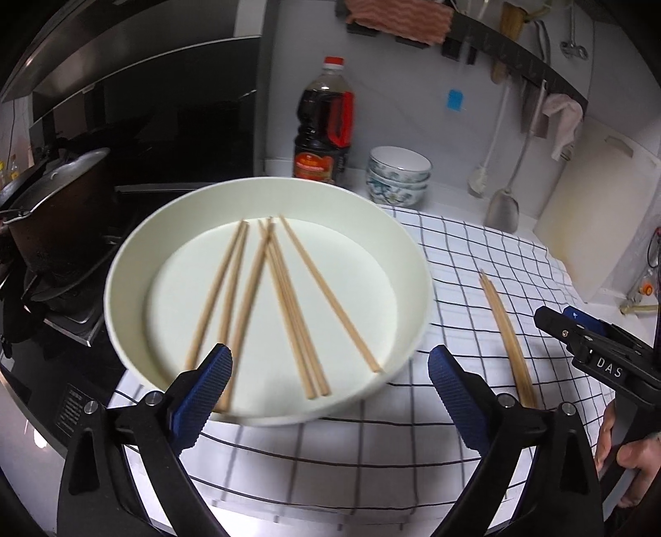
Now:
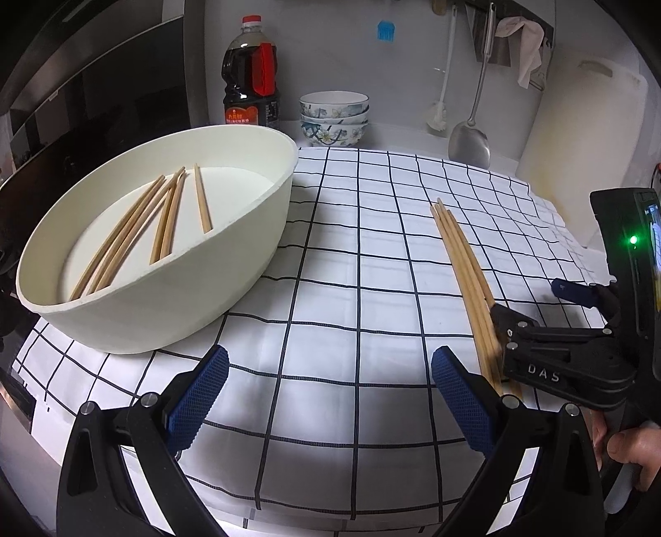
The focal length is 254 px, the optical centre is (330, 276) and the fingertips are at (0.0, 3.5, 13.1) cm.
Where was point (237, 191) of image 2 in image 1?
[339, 257]
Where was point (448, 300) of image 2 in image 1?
[499, 361]
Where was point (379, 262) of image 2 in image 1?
[451, 332]
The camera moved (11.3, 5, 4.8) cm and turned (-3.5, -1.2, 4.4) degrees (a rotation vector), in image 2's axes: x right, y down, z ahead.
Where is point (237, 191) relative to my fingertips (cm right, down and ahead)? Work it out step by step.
Same point in image 1: (339, 257)
Lens distortion: too large to triangulate
Estimated depth ≈ 24.6 cm
Right of the camera ≈ -9.9 cm
Down from the camera ≈ -9.1 cm
Offset = (right, down, depth) - fingertips = (-9.9, -9.1, 24.6) - (0.0, 3.5, 13.1) = (-9.9, -12.6, 11.5) cm
Between the fingers? no
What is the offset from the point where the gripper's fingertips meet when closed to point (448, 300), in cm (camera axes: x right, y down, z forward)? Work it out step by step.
Same point in image 1: (499, 361)
Lens distortion: too large to triangulate
Estimated depth ≈ 19.3 cm
Right of the camera ≈ 9.7 cm
Down from the camera ≈ 2.0 cm
Offset = (right, down, depth) - fingertips = (9.7, 2.0, 19.3) - (0.0, 3.5, 13.1) = (9.7, -1.5, 6.2) cm
Between the fingers? no
